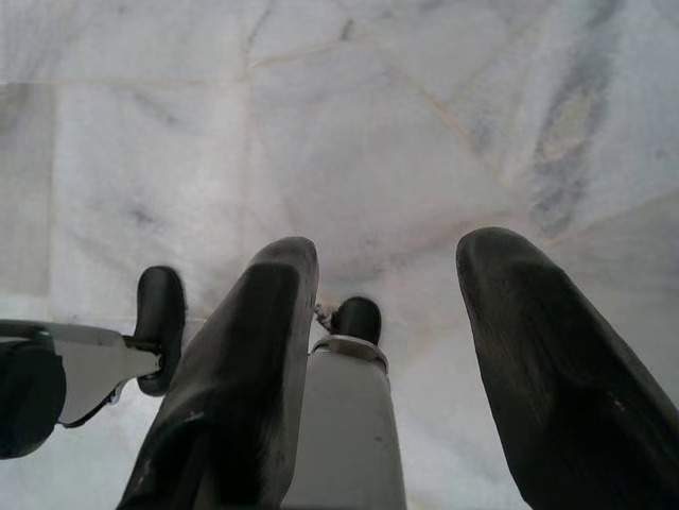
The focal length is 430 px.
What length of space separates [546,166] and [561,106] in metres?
0.09

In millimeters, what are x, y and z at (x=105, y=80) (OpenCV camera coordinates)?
(-367, -263, 671)

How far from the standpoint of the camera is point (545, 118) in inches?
23.79

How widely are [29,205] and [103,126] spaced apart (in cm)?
17.8

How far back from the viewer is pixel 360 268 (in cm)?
63.8

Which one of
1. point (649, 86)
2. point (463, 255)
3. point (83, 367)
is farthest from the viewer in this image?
point (649, 86)

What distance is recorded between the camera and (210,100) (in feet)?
2.15

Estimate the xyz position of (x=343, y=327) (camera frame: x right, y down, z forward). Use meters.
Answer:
(0.005, 0.112, 0.609)

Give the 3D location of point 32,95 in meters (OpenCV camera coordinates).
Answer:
(-0.491, -0.244, 0.686)

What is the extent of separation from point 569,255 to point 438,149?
23.8cm

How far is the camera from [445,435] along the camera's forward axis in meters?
0.62

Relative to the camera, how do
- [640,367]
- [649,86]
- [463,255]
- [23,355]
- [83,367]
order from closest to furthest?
[640,367] → [463,255] → [23,355] → [83,367] → [649,86]

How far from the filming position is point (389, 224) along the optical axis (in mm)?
630

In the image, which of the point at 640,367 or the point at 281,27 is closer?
the point at 640,367

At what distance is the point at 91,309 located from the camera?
0.69 meters

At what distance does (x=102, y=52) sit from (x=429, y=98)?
0.51 meters

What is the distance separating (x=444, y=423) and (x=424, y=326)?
14.1 centimetres

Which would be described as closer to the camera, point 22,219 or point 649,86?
point 649,86

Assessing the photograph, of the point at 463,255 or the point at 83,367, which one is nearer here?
the point at 463,255

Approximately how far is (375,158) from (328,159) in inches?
2.71

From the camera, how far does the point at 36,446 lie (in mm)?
346

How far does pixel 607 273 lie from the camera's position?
0.60m

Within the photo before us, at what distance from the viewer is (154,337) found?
60.3 cm
